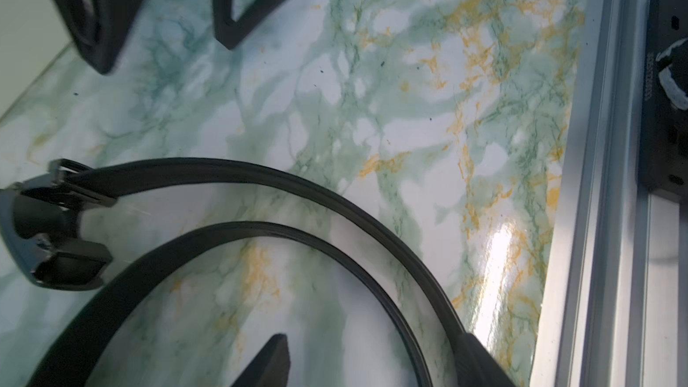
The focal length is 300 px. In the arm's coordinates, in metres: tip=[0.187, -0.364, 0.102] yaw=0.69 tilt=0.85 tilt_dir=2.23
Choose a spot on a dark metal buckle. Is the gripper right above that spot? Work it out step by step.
Dark metal buckle: at (37, 208)
Spot straight below the gripper: (359, 332)
Offset right in the picture ~ -0.186 m
Offset up in the picture ~ 0.062 m
Picture right, in the arm's axes = (cos(yaw), sin(yaw)) = (cos(0.69), sin(0.69)) = (0.771, 0.637)
Picture up, in the arm's axes = (-sin(yaw), cos(yaw)) = (-0.637, 0.771)
Move = offset right * picture right + offset up * picture up = -0.186 * (0.771, 0.637) + 0.062 * (-0.637, 0.771) = (-0.183, -0.071) m
Goal = tip + move = (0.187, -0.364) + (-0.183, -0.071) = (0.004, -0.435) m
Length of the move = sqrt((-0.183)**2 + (-0.071)**2) = 0.196 m
Lined up (within 0.02 m)? 0.196 >= 0.02, so no
